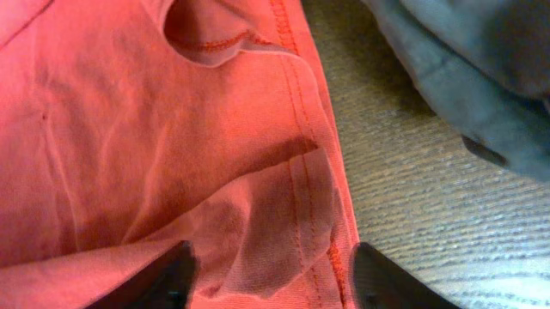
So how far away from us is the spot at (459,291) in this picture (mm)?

109

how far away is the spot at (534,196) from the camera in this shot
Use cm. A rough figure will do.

10

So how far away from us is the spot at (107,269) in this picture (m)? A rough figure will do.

0.14

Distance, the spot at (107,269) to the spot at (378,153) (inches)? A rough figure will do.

6

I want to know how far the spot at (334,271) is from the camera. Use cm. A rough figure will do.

11

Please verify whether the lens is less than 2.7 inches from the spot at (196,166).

No.

